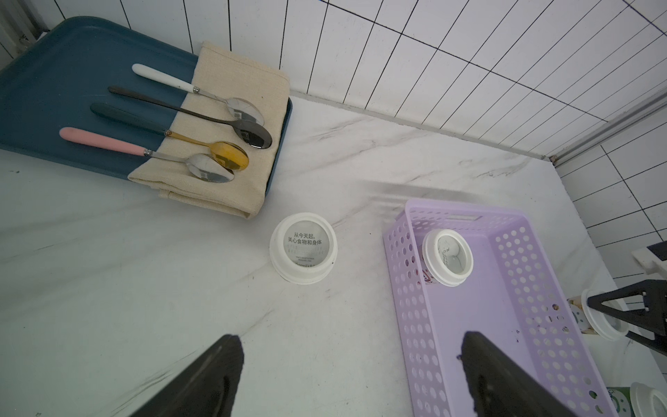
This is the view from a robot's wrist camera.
**Question:** Which image direction, left or right, takes a centred tool toward the beige woven cloth seen at [228, 74]?
**Answer:** Left.

**Question:** Between saying the beige woven cloth seen at [228, 74] is on the photo's right and saying it is on the photo's left, which is accurate, the first or the second?
**Answer:** The second.

